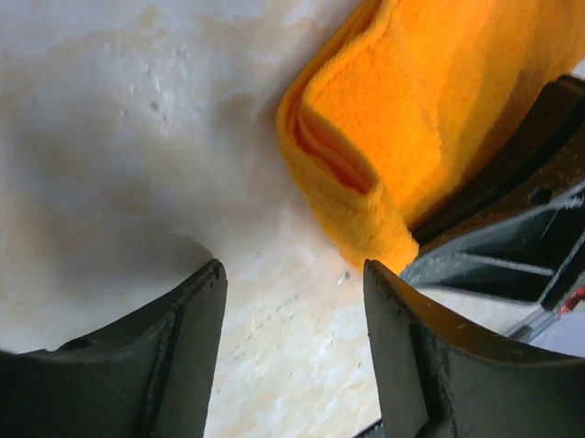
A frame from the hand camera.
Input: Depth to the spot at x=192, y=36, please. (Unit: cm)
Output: 11.2 cm
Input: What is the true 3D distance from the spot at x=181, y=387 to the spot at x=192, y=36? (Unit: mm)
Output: 93 mm
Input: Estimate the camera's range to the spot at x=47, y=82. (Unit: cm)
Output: 9.4 cm
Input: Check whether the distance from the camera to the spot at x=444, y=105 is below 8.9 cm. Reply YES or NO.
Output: NO
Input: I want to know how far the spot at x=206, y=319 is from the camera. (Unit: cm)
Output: 11.3 cm
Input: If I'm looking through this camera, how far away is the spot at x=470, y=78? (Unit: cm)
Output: 19.0 cm
